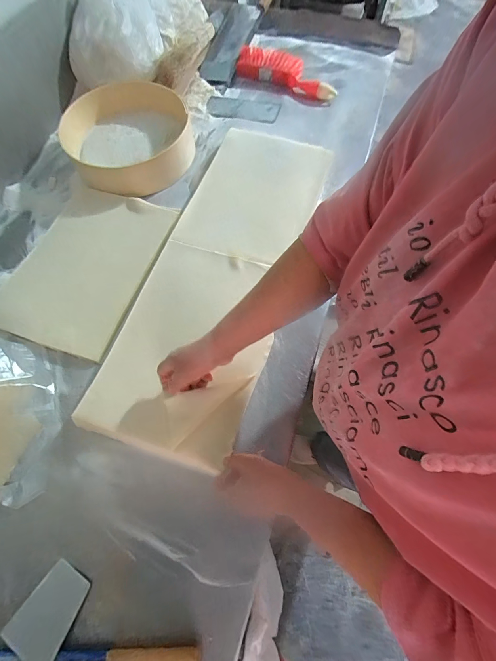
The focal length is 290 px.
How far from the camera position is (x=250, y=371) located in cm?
52.2

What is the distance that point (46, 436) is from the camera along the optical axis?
0.483 meters

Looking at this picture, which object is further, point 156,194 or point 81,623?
point 156,194

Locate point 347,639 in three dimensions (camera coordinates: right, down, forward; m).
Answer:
(0.349, 1.085, 0.976)

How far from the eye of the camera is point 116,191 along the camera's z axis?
0.720 meters

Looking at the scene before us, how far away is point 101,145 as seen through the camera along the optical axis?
31.06 inches

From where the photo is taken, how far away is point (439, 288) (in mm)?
187

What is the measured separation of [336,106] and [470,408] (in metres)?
0.924

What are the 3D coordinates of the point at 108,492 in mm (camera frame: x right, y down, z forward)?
(-212, 248, 435)

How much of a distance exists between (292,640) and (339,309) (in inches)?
48.47

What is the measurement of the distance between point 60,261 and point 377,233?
0.658 m

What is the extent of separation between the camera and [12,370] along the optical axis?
1.639 feet

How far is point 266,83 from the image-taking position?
2.902 feet

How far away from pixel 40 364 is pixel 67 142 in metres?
0.643

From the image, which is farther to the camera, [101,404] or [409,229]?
[101,404]

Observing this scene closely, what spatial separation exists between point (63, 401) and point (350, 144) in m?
0.872

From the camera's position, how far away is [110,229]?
0.663 m

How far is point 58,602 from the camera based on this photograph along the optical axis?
390 millimetres

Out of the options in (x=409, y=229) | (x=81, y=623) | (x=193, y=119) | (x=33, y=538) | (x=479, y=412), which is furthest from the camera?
(x=193, y=119)

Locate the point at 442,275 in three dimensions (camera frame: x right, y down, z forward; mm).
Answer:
(120, -33, 184)

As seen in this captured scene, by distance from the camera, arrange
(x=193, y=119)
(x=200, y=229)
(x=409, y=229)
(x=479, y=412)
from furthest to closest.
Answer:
(x=193, y=119) → (x=200, y=229) → (x=409, y=229) → (x=479, y=412)

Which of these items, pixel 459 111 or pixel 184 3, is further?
pixel 184 3

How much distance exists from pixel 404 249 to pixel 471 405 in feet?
0.374
